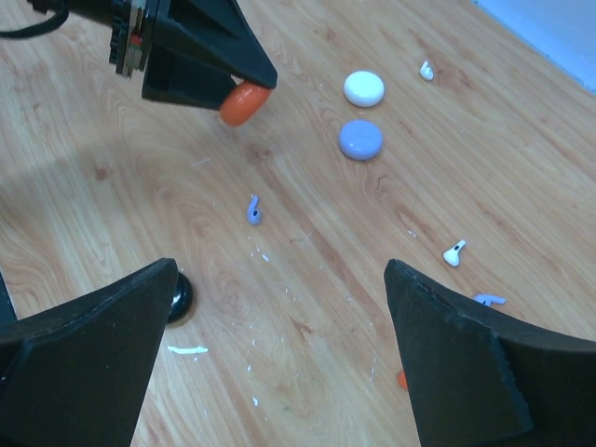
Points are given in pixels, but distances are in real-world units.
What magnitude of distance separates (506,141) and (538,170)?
0.05m

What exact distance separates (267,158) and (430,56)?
0.942 ft

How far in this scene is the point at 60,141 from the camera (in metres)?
0.40

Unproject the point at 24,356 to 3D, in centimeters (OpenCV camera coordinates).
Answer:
(-5.0, 2.5, 6.7)

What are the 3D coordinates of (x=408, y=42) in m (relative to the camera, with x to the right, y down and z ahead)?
(0.160, -0.253, 0.510)

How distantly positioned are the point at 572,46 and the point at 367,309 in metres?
0.50

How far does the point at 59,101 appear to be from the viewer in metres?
0.42

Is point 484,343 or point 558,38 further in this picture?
point 558,38

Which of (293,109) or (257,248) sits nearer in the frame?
(257,248)

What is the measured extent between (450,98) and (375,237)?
23.3cm

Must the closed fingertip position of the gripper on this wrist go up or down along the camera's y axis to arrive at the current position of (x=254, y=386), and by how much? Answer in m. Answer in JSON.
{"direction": "down", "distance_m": 0.118}

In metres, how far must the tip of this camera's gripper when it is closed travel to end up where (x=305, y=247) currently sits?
0.21

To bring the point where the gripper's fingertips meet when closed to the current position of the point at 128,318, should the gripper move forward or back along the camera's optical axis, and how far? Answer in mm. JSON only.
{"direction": "back", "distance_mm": 41}

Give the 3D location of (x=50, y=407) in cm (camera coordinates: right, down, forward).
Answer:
(-5.1, 3.9, 7.4)

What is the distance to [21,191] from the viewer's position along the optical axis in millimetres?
367

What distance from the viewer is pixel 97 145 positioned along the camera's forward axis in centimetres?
39.8

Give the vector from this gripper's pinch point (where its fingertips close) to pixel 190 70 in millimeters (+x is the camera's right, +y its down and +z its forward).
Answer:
(-71, -132, 119)

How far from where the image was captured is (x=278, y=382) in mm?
303

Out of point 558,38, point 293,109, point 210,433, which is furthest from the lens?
point 558,38

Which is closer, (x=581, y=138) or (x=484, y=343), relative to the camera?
(x=484, y=343)

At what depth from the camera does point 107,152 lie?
1.296 feet

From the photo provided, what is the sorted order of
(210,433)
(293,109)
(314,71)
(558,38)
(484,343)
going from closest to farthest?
(484,343) → (210,433) → (293,109) → (314,71) → (558,38)

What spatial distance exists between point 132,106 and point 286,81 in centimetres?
18.9

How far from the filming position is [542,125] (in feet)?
1.49

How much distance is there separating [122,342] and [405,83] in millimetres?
468

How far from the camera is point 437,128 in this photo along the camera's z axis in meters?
0.44

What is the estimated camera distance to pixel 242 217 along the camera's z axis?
0.37m
